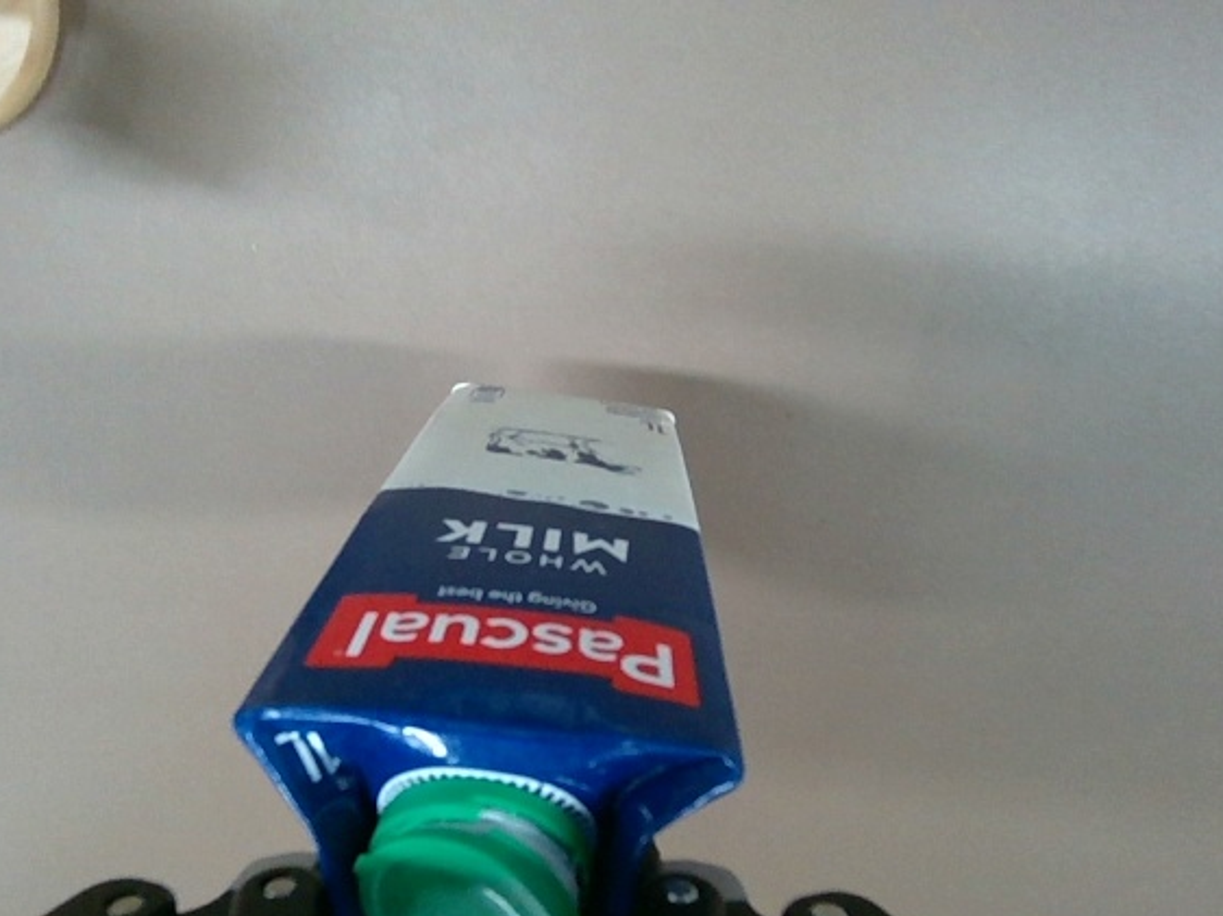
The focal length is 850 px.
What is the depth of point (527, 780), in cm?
11.5
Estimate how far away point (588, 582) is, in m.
0.15
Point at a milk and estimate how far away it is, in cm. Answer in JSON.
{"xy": [508, 588], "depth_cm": 14.6}
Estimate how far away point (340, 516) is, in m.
0.45
